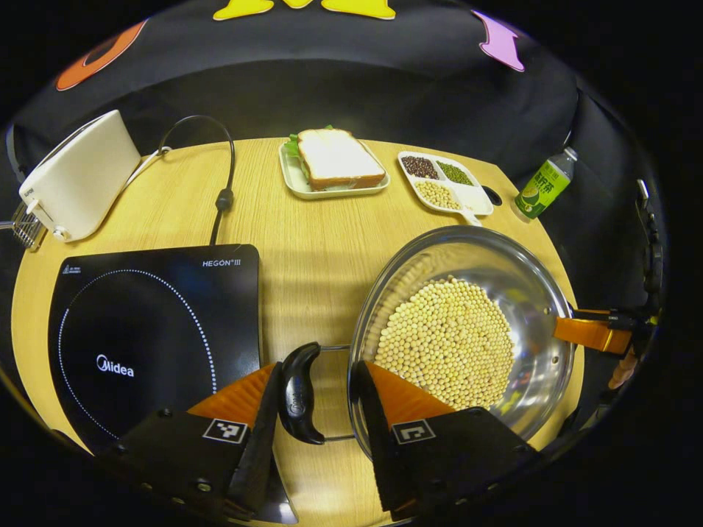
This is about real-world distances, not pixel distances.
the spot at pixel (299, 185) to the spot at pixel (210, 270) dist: 19.4 centimetres
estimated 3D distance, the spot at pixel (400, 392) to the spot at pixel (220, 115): 58.6 centimetres
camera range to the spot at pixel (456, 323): 23.1 centimetres
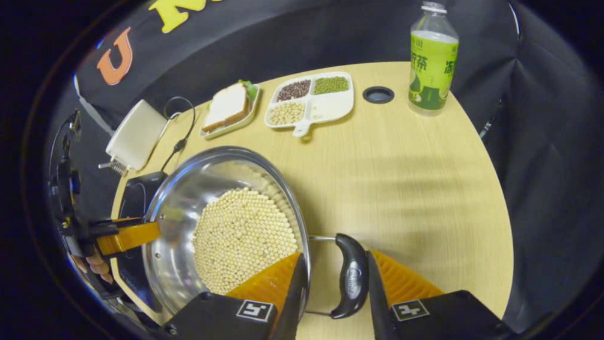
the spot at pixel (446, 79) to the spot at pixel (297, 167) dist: 26.0 centimetres
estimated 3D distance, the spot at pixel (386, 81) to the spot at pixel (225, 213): 39.5 centimetres
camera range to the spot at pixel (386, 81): 32.7 centimetres
